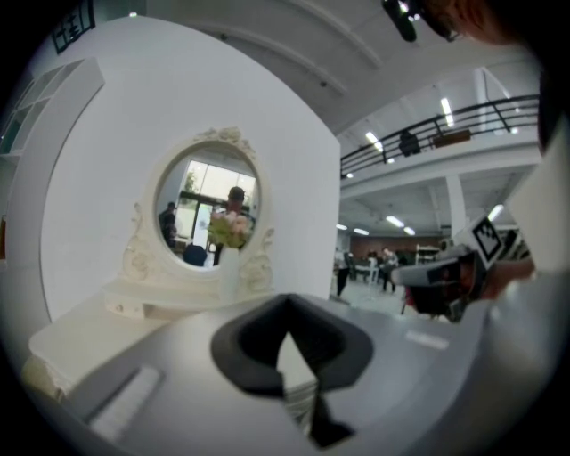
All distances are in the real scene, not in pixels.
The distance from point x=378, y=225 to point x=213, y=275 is 594.0 cm.
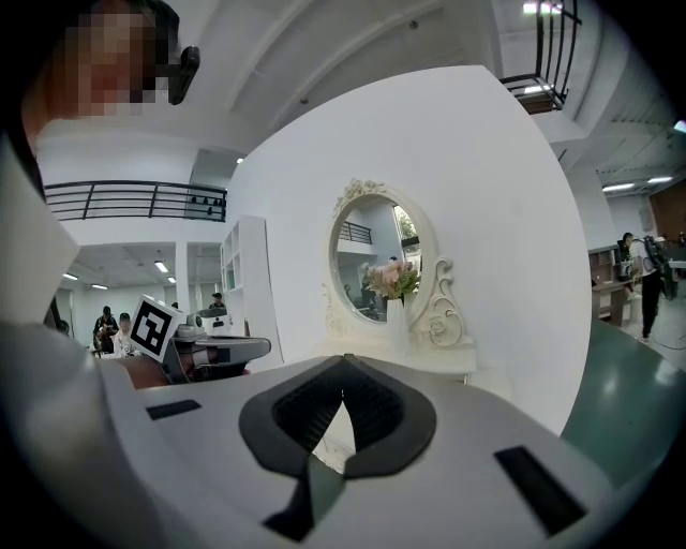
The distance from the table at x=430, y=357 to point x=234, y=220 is 301.3 cm.
